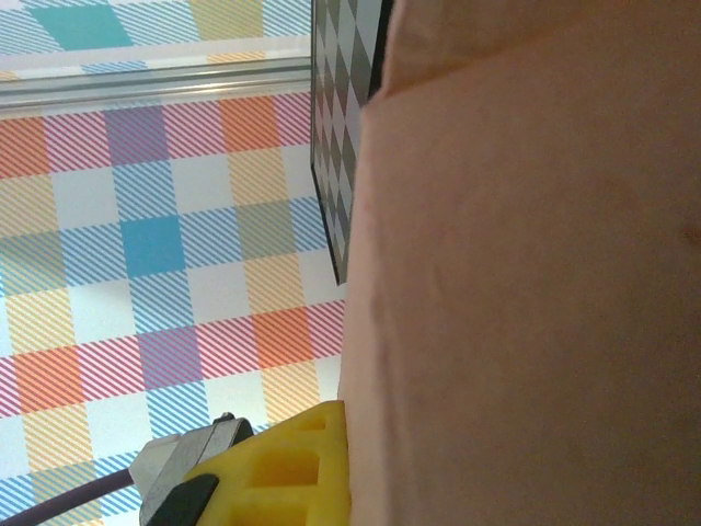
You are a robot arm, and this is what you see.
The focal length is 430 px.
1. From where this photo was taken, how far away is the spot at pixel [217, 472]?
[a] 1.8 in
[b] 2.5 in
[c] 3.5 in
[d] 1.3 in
[b]
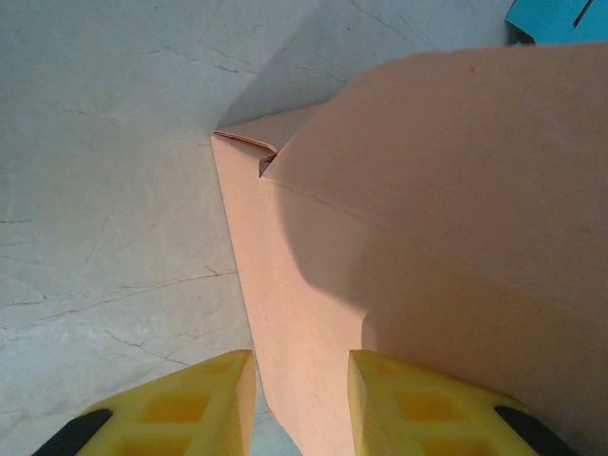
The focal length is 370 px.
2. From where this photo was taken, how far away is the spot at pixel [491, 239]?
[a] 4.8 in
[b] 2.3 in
[b]
